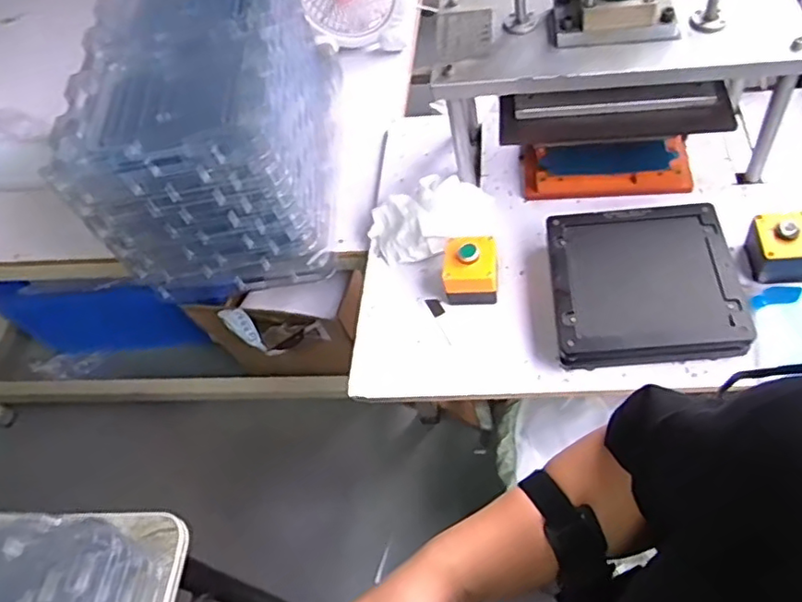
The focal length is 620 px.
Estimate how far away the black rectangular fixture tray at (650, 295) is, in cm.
84.6
